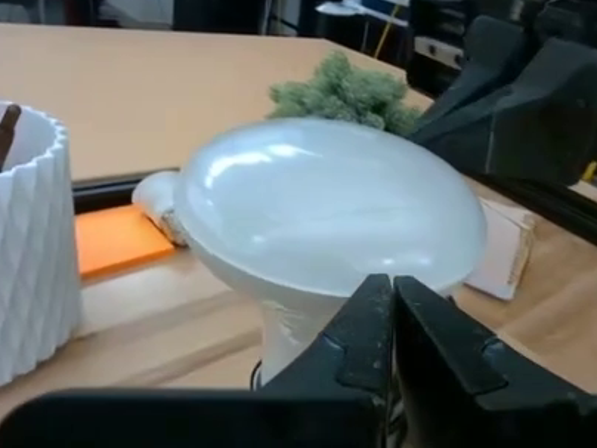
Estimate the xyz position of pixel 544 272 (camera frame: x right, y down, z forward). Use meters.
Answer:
(0.231, 0.046, 0.433)

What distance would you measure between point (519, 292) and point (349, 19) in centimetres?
235.3

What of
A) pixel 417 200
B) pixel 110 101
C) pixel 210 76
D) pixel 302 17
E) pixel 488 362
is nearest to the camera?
pixel 488 362

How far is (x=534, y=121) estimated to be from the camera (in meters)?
0.18

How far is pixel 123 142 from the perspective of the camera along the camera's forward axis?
56.4 centimetres

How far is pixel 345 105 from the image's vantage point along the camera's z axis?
402 mm

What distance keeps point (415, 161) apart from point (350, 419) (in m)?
0.13

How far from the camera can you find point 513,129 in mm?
180

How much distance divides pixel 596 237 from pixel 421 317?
1.678 ft

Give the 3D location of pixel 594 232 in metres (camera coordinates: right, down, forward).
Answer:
(0.323, 0.010, 0.495)

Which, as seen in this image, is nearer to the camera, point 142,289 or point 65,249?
point 65,249

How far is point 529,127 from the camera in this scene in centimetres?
18.2

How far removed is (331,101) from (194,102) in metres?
0.37

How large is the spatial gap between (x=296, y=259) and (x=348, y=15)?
2583 millimetres

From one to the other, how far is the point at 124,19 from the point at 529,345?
3.25 meters

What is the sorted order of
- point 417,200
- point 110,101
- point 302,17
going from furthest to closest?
point 302,17, point 110,101, point 417,200

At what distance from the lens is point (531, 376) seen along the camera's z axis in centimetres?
5.9

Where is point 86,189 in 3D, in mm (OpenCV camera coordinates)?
(-181, -30, 424)

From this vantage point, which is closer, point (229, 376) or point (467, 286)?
point (229, 376)

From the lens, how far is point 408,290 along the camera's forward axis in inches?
3.68

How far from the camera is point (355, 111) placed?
0.40 m

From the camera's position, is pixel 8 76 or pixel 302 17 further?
pixel 302 17

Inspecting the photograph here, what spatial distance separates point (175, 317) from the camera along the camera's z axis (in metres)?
0.33
